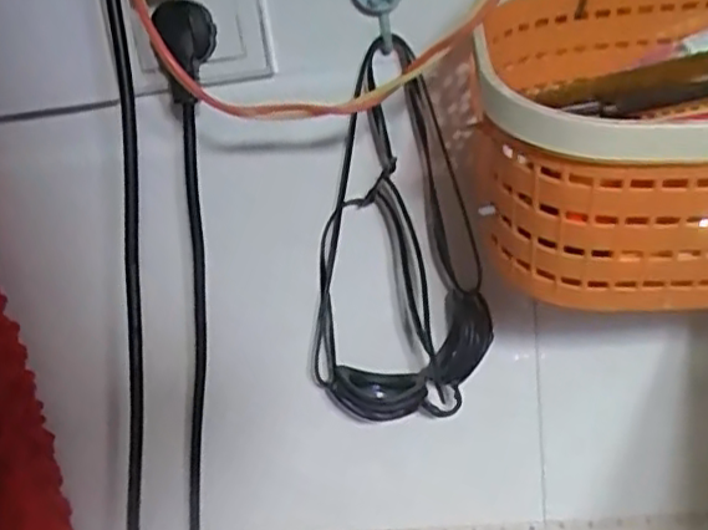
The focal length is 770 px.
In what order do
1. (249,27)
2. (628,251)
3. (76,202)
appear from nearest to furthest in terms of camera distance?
(628,251)
(249,27)
(76,202)

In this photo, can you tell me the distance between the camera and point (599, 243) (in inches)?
11.71

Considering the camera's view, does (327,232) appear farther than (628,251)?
Yes

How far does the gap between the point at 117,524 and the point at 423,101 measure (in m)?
0.346

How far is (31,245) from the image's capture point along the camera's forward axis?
48.0 cm

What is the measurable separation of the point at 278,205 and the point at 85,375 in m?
0.171

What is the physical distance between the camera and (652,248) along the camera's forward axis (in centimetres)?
29.6

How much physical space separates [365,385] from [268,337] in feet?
0.225

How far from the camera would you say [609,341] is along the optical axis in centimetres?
45.3

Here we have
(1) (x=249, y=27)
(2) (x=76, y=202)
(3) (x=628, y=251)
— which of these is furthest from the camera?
(2) (x=76, y=202)

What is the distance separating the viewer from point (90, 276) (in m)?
0.483

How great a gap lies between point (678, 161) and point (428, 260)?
0.669ft

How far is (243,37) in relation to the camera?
42.9cm

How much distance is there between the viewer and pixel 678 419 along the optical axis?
18.63 inches

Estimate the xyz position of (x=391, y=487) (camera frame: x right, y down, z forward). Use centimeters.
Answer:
(2.4, 14.4, 49.7)

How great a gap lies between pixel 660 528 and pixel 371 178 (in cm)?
29.3

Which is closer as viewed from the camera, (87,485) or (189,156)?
(189,156)

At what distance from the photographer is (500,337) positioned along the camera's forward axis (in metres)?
0.457

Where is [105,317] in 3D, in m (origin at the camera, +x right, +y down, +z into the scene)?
(-0.158, 0.034, 0.490)

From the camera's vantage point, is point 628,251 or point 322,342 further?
point 322,342

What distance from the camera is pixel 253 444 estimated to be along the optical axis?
1.652ft

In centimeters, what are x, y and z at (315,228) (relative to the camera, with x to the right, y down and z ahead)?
(-2.3, -2.2, 45.7)

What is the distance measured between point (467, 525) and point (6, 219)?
35.1cm
